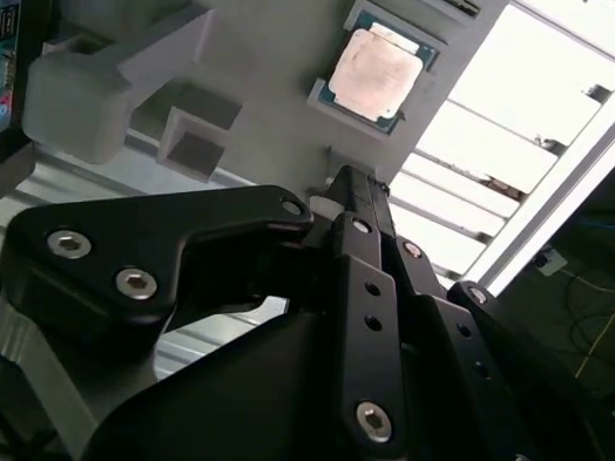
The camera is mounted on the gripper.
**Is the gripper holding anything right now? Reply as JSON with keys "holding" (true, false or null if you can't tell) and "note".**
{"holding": null, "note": "The black fingers block the view between them, so I can't tell if anything is gripped."}

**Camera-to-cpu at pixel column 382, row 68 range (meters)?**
0.252 m or so.

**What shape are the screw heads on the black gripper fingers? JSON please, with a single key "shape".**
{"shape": "round"}

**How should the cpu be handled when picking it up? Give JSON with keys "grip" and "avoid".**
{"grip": "hold it gently by its outer edges and lift straight up", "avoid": "touching the contacts on the underside or squeezing hard"}

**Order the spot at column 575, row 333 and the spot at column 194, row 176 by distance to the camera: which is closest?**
That's the spot at column 194, row 176.

